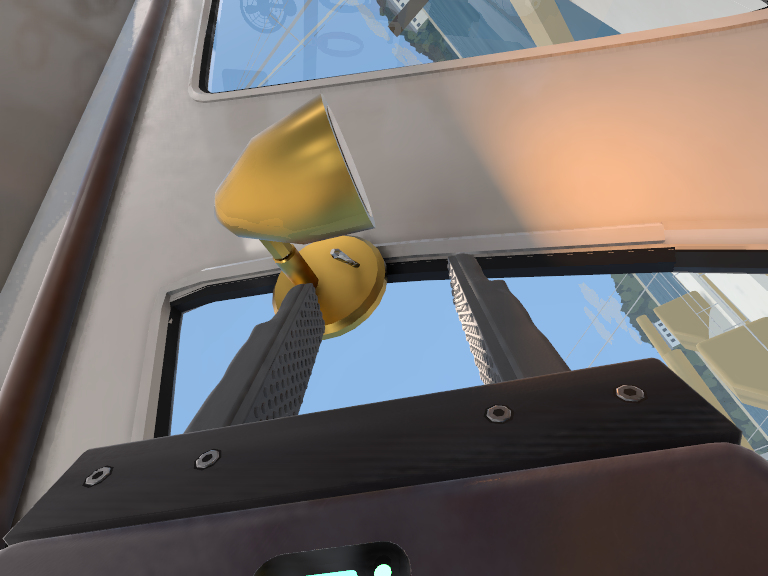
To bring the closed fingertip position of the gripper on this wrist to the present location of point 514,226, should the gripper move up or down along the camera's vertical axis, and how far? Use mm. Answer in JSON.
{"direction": "up", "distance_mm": 44}

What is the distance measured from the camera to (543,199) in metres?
0.277

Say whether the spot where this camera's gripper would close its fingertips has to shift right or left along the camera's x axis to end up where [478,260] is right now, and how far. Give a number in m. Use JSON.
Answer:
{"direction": "right", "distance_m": 0.062}

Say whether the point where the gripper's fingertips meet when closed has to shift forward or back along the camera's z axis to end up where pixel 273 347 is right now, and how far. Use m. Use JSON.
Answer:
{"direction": "back", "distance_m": 0.055}

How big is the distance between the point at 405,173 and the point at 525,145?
0.095 metres

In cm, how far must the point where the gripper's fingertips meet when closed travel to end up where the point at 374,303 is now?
7.4

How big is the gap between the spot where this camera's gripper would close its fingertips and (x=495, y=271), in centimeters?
10.6

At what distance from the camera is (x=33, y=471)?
0.904 ft

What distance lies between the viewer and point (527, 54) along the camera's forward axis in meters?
0.372

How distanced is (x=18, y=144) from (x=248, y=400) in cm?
65.5

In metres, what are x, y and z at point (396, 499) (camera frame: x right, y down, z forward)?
(0.002, 0.028, 0.054)

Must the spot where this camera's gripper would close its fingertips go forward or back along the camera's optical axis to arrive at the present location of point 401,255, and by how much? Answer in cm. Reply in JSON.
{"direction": "forward", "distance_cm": 9.7}

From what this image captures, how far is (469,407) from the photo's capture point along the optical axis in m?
0.069

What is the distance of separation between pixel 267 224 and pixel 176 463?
0.469ft

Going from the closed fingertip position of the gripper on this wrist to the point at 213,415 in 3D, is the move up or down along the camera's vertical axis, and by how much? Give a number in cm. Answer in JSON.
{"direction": "down", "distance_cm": 2.9}

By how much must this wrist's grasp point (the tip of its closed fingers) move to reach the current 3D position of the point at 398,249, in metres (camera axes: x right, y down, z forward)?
(0.010, -0.030, 0.099)

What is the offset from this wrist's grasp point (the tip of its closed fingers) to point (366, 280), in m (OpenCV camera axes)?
(-0.012, -0.007, 0.079)

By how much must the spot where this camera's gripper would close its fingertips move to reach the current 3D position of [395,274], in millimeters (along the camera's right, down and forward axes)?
(8, -12, 97)

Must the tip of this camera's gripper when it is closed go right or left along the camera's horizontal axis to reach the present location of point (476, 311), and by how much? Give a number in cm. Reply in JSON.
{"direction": "right", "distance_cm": 2.8}

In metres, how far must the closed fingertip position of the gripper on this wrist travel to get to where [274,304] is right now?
0.121
